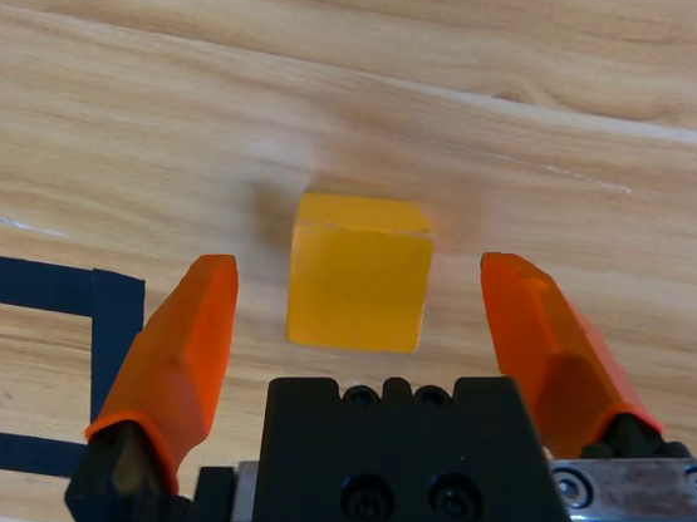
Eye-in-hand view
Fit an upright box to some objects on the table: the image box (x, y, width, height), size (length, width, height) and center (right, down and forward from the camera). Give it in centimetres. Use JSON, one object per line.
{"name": "yellow cube", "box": [288, 192, 145, 161], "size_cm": [3.9, 3.9, 4.3], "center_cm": [0.3, 0.0, 16.0]}

